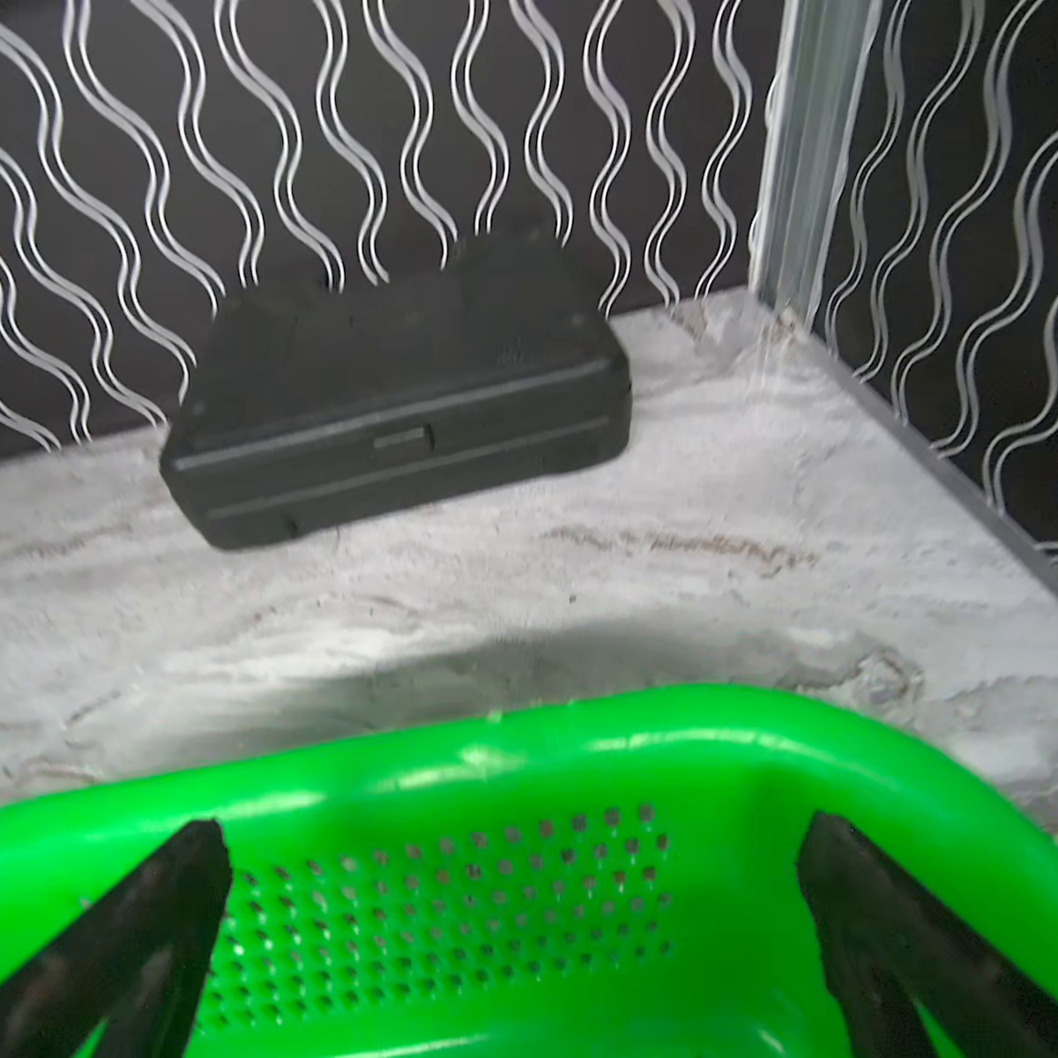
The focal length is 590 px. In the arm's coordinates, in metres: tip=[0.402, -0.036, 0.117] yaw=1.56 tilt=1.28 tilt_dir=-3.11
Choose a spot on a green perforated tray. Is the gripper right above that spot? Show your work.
Green perforated tray: pixel (524, 741)
Spot straight below the gripper: (564, 981)
Error right in the image ≈ -0.001 m
Error up in the image ≈ 0.024 m
Image right, in the arm's axes = (cos(yaw), sin(yaw)) = (cos(1.56), sin(1.56)) = (0.011, 1.000)
Image up, in the arm's axes = (-sin(yaw), cos(yaw)) = (-1.000, 0.011)
Move = error right * image right + error up * image up = -0.001 * (0.011, 1.000) + 0.024 * (-1.000, 0.011) = (-0.024, -0.001) m
Target = tip + move = (0.402, -0.036) + (-0.024, -0.001) = (0.378, -0.037) m
Length of the move = sqrt((-0.024)^2 + (-0.001)^2) = 0.024 m
Lined up (within 0.02 m)? 0.024 >= 0.02, so no
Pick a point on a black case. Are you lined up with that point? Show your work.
Black case: pixel (397, 404)
Spot straight below the gripper: (564, 981)
Error right in the image ≈ -0.068 m
Error up in the image ≈ 0.205 m
Image right, in the arm's axes = (cos(yaw), sin(yaw)) = (cos(1.56), sin(1.56)) = (0.011, 1.000)
Image up, in the arm's axes = (-sin(yaw), cos(yaw)) = (-1.000, 0.011)
Move = error right * image right + error up * image up = -0.068 * (0.011, 1.000) + 0.205 * (-1.000, 0.011) = (-0.206, -0.066) m
Target = tip + move = (0.402, -0.036) + (-0.206, -0.066) = (0.196, -0.102) m
Length of the move = sqrt((-0.206)^2 + (-0.066)^2) = 0.216 m
Lined up (within 0.02 m)? 0.216 >= 0.02, so no
